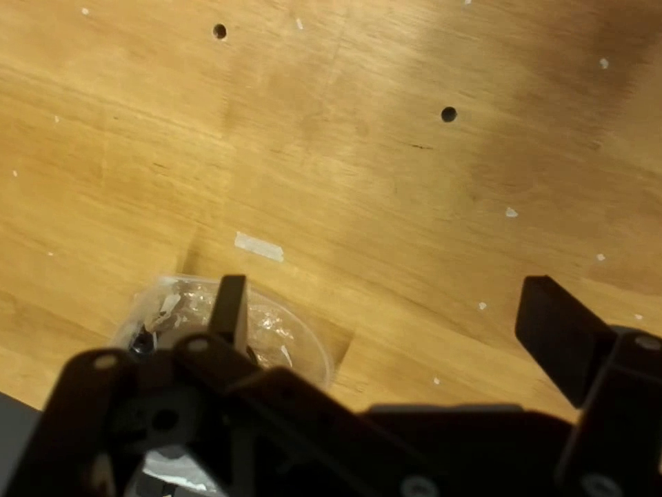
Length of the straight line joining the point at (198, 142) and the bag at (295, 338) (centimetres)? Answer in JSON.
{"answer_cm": 17.4}
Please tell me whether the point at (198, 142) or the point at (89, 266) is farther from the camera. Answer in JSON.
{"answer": "point at (89, 266)"}
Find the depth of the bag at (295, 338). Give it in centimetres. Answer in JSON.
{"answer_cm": 41.6}
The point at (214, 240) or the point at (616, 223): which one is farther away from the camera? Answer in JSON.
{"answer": "point at (214, 240)"}
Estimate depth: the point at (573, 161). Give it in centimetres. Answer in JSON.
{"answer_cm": 31.1}
